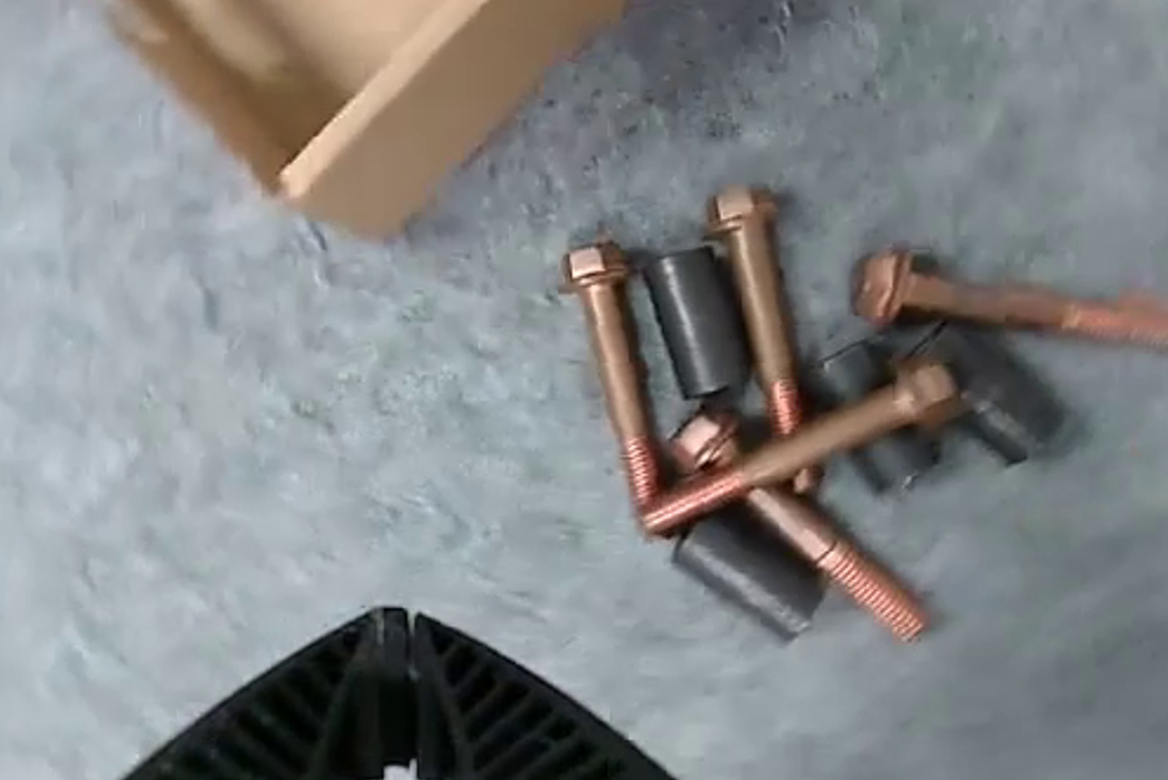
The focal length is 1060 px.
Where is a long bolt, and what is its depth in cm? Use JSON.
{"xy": [705, 441], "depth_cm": 25.9}
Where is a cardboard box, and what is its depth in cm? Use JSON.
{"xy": [349, 45], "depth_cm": 28.3}
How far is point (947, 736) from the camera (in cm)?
25.8
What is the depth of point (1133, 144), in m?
0.240
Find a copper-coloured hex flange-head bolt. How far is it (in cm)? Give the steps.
Location: (926, 394)
Endpoints: (651, 505), (954, 382)
Size in pixels = √((954 − 651)² + (505 − 382)²) = 327 px
Actual size ≈ 7.3 cm
Distance = focal length × actual size / size in pixels = 1060 × 7.3 / 327 = 23.7 cm
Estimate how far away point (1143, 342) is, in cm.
24.2
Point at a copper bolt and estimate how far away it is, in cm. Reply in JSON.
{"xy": [893, 288], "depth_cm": 24.2}
